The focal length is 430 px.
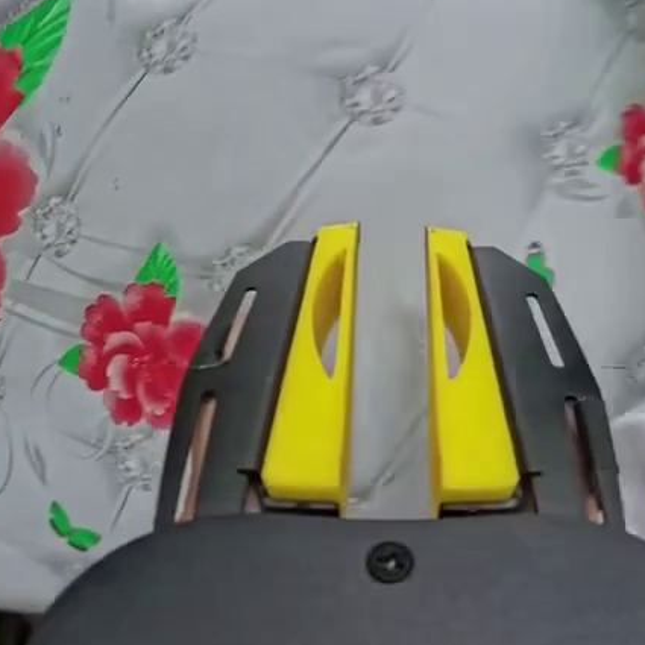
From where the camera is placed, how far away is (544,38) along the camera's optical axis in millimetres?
176

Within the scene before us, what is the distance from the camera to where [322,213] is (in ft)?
0.65

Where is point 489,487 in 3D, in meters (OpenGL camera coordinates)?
(0.026, -0.028, -0.065)

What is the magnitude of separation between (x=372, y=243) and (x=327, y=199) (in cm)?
3.0

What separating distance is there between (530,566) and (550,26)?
25.2 cm

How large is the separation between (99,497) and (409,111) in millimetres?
269

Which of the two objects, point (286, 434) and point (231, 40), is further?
point (231, 40)

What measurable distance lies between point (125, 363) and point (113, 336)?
1.5 cm

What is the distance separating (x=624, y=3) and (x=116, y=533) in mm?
444

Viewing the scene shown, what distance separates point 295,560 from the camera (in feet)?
0.18

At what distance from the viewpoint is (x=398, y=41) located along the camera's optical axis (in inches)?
7.16

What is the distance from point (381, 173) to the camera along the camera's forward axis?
19.4 centimetres

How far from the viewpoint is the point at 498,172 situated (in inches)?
7.53

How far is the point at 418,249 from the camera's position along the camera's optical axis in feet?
0.66

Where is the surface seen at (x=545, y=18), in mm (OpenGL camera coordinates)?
(121, 166, -174)

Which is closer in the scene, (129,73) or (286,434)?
(286,434)

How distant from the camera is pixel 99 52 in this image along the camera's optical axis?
0.19 meters

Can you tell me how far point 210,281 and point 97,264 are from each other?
6.3 centimetres

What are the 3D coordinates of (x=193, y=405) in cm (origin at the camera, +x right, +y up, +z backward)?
(-2.5, -1.6, -8.1)

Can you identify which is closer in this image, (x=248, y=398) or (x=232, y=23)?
(x=248, y=398)

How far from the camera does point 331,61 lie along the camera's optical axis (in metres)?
0.18
